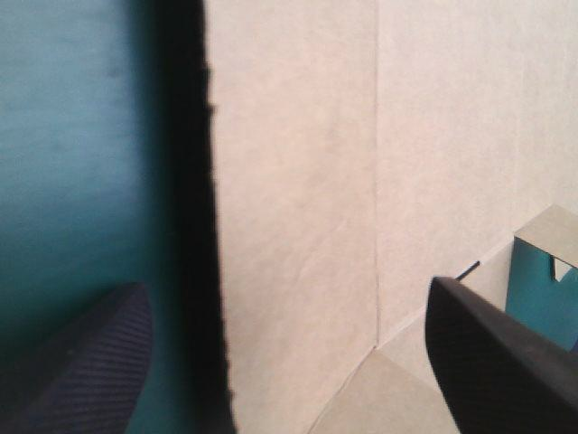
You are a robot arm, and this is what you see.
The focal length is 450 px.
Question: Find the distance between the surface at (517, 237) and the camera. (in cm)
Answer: around 35.2 centimeters

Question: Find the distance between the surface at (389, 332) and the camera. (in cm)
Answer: around 23.2 centimeters

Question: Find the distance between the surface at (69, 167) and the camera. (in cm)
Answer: around 11.1 centimeters

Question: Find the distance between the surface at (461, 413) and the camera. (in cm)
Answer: around 10.0 centimeters

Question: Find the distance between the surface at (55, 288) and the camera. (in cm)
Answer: around 11.3 centimeters

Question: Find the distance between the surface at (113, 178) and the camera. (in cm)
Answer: around 11.9 centimeters

